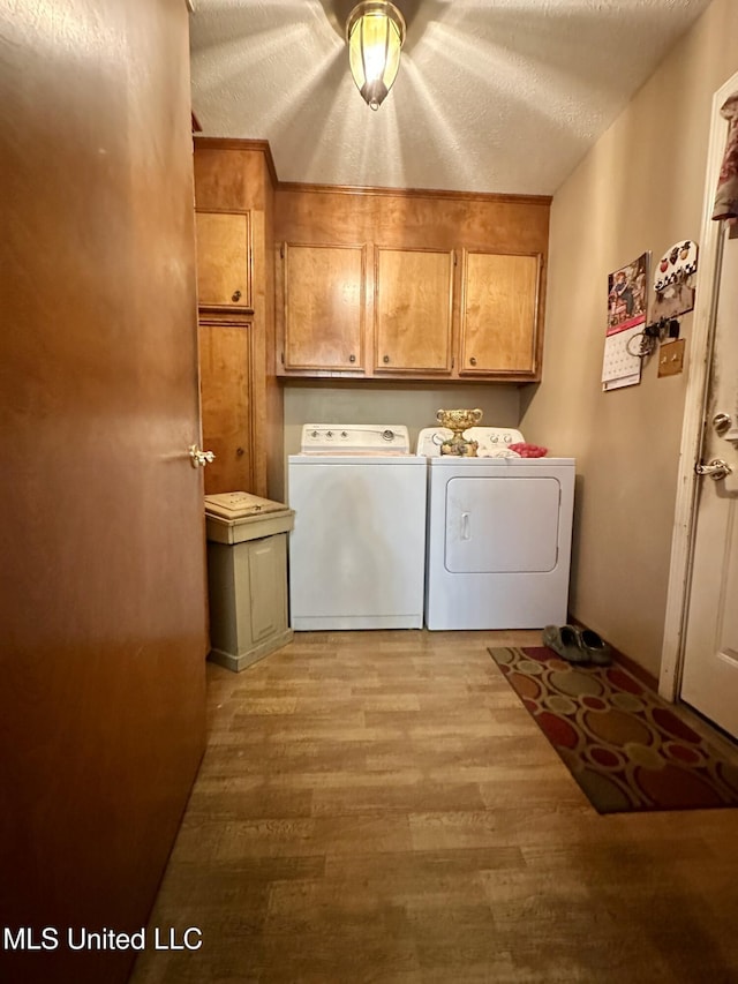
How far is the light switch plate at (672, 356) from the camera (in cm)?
151.6
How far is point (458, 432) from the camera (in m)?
2.19
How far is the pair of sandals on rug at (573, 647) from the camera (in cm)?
185.4
